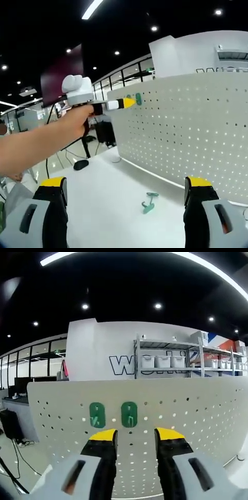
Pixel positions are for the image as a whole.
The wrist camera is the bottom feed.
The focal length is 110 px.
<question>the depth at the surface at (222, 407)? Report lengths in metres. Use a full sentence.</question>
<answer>The camera sees the surface at (222, 407) at a depth of 0.169 metres.</answer>
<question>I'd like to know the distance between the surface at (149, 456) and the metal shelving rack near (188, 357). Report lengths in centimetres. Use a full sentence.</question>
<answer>Measured in 3D, the distance from the surface at (149, 456) to the metal shelving rack near (188, 357) is 299.0 centimetres.</answer>
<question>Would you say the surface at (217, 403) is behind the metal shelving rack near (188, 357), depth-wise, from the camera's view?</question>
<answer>No</answer>
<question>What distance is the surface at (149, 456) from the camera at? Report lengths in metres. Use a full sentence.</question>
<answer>Seen from the camera, the surface at (149, 456) lies at a depth of 0.168 metres.</answer>
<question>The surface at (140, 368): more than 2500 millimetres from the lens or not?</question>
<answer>No</answer>
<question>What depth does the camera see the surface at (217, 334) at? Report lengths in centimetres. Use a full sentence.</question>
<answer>The surface at (217, 334) lies at roughly 274.8 centimetres from the camera.</answer>
